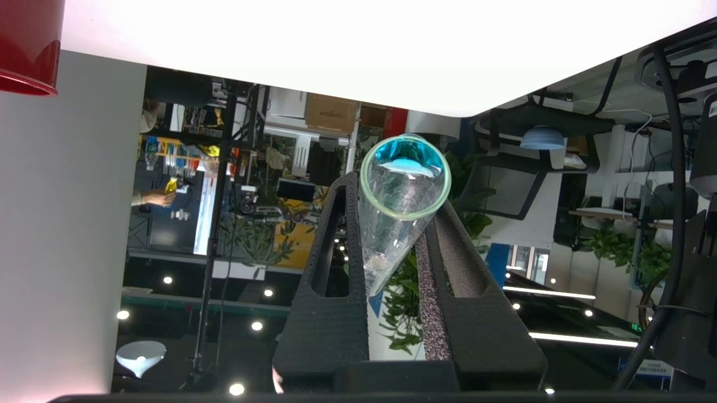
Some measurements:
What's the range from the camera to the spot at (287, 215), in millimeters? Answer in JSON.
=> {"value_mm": 2920}
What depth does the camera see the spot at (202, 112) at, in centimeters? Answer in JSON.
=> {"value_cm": 256.2}
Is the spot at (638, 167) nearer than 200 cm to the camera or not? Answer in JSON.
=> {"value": false}
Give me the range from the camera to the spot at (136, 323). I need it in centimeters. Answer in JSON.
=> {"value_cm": 388.4}
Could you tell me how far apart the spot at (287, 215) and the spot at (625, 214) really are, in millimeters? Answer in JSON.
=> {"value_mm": 2790}
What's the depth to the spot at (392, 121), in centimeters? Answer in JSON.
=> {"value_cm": 294.3}
